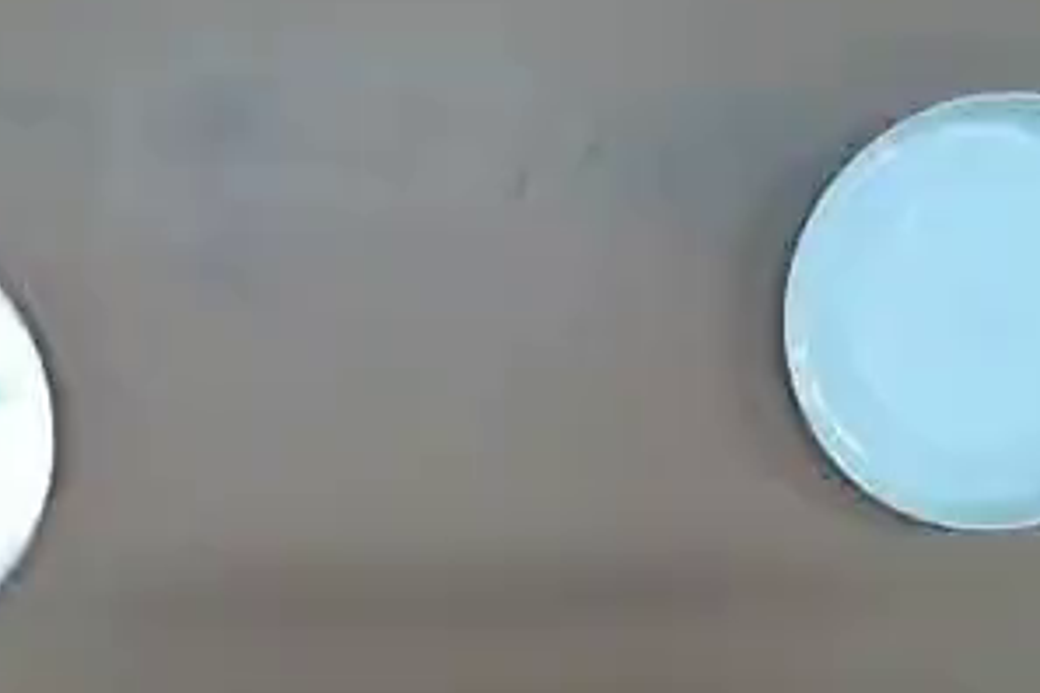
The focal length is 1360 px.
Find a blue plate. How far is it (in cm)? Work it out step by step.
Pixel: (1003, 288)
Endpoints: (999, 96), (999, 526)
Size in the image = 526 - 96 = 430 px
True size ≈ 18.5 cm
Distance from the camera = focal length × true size / size in the image = 1360 × 18.5 / 430 = 58.5 cm
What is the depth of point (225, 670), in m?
0.601
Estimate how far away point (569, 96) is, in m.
0.578
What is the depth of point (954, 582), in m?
0.606
